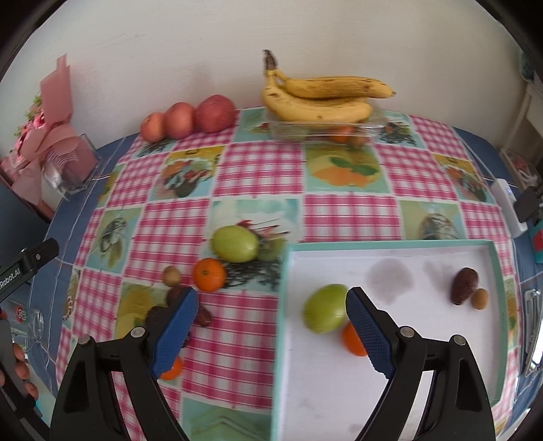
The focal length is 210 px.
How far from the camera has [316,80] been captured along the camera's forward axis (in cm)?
24.5

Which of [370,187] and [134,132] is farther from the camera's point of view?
[134,132]

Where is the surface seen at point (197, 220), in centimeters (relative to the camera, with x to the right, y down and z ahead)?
(-9.6, -1.7, 26.3)

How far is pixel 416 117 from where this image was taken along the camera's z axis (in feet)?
1.053

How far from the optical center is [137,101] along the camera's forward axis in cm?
36.2

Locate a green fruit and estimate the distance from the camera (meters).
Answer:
(324, 308), 0.162 meters

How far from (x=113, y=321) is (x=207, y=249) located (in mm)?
178

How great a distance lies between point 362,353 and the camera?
0.145 meters

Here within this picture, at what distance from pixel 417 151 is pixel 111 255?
54.7 cm

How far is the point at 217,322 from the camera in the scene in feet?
0.659

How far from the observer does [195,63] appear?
0.299 m

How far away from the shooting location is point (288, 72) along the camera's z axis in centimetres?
31.5

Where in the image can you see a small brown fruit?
(480,299)

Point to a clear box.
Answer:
[322, 131]

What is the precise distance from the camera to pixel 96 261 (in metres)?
0.258

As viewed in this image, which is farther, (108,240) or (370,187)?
(108,240)

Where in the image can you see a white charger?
(507, 207)

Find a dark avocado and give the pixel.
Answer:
(463, 285)

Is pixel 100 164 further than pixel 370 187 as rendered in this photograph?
Yes

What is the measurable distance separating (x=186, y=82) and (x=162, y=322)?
46.8 cm

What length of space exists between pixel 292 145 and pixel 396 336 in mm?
304

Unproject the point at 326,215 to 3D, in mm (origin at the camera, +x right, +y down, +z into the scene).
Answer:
(66, -21, 240)
